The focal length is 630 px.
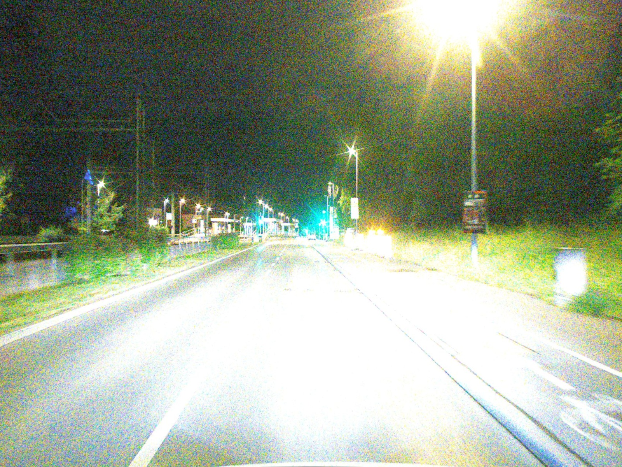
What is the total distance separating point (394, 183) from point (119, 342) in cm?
6454

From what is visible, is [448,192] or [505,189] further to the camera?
[448,192]

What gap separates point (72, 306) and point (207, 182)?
3259cm

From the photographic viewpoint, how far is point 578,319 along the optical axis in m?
10.2

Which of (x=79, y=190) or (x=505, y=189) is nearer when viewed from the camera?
(x=505, y=189)

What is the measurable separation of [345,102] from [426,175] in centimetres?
2425

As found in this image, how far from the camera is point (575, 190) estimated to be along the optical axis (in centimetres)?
3047

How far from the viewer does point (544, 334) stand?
28.8 feet

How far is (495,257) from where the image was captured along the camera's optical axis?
18.3 m

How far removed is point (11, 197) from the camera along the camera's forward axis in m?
44.8

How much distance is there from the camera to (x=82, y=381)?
6285 millimetres

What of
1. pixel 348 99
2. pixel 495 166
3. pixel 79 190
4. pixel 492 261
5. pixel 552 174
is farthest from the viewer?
pixel 348 99

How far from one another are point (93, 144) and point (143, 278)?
4816 centimetres

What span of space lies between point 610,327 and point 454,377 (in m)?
3.80

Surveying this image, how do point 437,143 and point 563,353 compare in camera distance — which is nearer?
point 563,353

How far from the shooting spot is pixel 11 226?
4564cm

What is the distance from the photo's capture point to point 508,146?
37.0 meters

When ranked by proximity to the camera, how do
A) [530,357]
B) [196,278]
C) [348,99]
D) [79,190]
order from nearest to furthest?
[530,357] < [196,278] < [79,190] < [348,99]

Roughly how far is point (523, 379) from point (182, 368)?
11.8ft

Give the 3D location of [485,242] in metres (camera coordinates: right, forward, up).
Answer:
(6.31, 22.73, -0.31)

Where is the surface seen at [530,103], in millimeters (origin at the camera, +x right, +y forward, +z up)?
(16982, 48602, 9576)

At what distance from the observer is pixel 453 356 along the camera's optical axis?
746 centimetres

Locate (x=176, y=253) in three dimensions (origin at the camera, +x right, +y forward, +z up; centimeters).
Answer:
(-636, 2966, -90)
